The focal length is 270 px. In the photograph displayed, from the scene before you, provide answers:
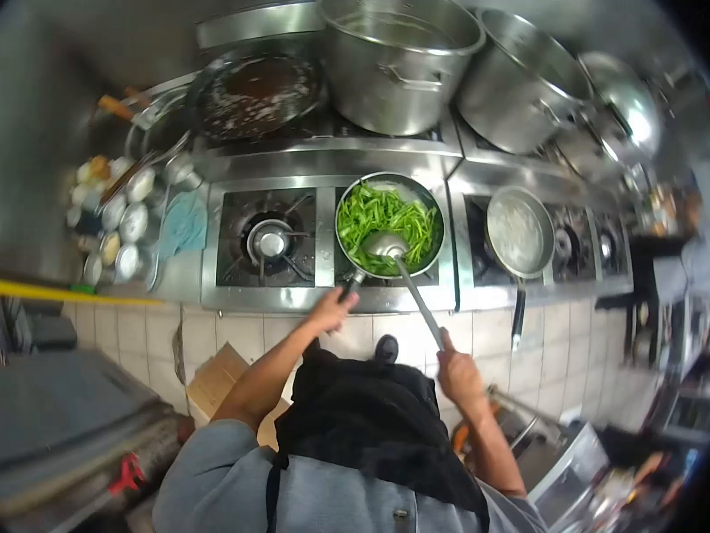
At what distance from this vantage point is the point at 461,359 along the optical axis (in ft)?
1.50

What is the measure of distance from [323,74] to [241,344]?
140.7 centimetres

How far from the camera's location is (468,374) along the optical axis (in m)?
0.43

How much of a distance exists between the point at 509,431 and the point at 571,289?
2.620 ft

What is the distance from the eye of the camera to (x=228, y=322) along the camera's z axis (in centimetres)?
138.5

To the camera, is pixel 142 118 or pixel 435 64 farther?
pixel 142 118

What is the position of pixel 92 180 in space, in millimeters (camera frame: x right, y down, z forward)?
(-872, -292, 558)

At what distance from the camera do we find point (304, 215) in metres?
0.78

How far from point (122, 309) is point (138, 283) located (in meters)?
1.07

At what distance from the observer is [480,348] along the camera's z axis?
1478mm

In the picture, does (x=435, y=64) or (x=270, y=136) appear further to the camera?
(x=270, y=136)

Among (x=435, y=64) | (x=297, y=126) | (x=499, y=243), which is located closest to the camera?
(x=435, y=64)

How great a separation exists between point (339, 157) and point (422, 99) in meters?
0.33

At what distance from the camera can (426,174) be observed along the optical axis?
834 mm

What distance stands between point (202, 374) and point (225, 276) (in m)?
1.02

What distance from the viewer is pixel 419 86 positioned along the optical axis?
43.1 centimetres

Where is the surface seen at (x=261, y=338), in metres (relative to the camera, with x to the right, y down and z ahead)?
(-0.525, 0.410, 1.445)

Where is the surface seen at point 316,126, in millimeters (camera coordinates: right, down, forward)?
(-95, -368, 647)

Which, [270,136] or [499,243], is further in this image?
[499,243]

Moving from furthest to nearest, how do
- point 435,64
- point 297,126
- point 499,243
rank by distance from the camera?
point 499,243 > point 297,126 > point 435,64

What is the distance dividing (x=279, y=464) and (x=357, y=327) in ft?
4.07

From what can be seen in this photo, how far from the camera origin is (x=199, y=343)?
4.554 ft

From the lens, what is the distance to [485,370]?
4.759ft
